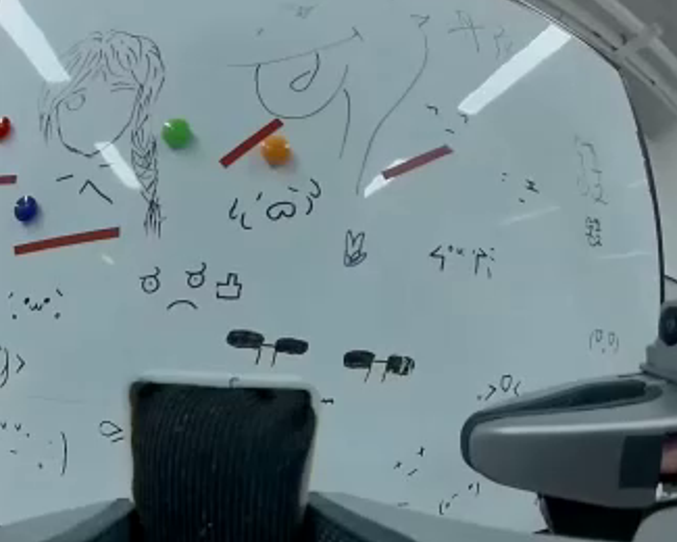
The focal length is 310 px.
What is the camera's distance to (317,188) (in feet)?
1.108

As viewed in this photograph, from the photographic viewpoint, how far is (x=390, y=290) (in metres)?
0.348

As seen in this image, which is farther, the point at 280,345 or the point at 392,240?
the point at 392,240

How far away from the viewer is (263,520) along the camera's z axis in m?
0.076

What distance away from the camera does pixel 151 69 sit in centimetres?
30.0

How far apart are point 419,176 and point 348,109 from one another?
4.16 inches

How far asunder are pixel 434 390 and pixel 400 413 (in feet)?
0.154

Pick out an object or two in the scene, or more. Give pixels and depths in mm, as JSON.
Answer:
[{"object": "whiteboard", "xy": [461, 315], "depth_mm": 375}, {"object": "eraser", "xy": [248, 342], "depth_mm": 293}]

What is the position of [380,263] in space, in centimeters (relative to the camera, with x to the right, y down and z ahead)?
(4.3, -0.8, 34.8)

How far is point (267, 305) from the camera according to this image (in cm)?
30.4

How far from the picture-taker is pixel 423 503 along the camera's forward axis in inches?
13.25

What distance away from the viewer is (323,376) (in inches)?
12.35

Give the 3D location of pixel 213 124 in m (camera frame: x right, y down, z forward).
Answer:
(-0.119, -0.161, 0.313)

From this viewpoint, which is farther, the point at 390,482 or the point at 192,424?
the point at 390,482

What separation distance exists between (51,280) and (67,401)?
0.135 meters

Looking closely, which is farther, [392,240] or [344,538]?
[392,240]

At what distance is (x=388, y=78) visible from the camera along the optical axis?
1.279 ft

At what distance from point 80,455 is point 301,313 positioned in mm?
289
